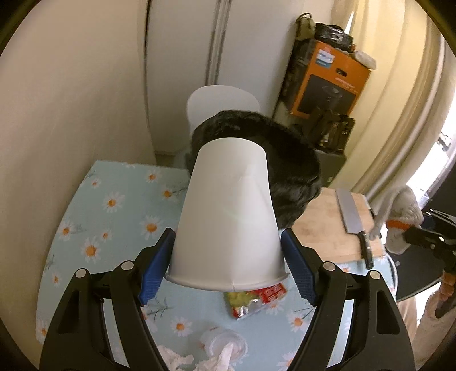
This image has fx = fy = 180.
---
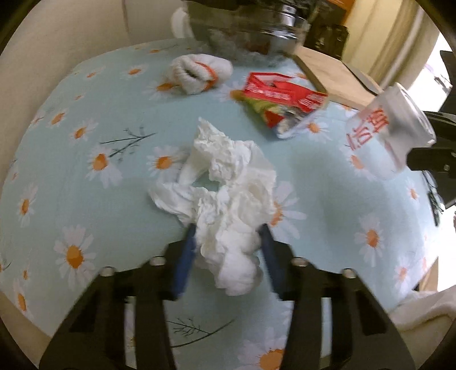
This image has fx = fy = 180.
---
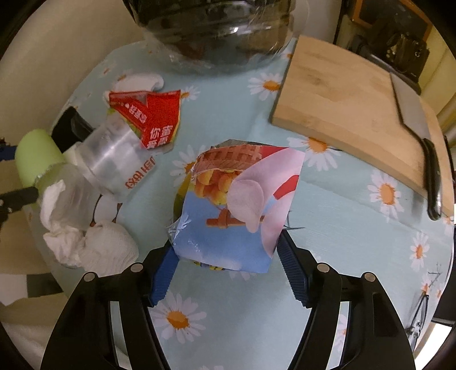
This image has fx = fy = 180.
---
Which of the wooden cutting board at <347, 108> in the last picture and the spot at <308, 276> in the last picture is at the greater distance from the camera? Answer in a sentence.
In terms of distance to the camera, between the wooden cutting board at <347, 108> in the last picture and the spot at <308, 276> in the last picture the larger belongs to the wooden cutting board at <347, 108> in the last picture.
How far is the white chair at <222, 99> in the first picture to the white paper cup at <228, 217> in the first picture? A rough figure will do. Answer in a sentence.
distance from the white chair at <222, 99> in the first picture to the white paper cup at <228, 217> in the first picture is roughly 37 in
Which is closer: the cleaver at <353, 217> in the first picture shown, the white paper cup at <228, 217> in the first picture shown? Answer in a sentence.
Checking the cleaver at <353, 217> in the first picture shown against the white paper cup at <228, 217> in the first picture shown, the one with less depth is the white paper cup.
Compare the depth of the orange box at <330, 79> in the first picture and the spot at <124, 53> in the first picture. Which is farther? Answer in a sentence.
Between the spot at <124, 53> in the first picture and the orange box at <330, 79> in the first picture, the one that lies farther from the camera is the orange box at <330, 79> in the first picture.
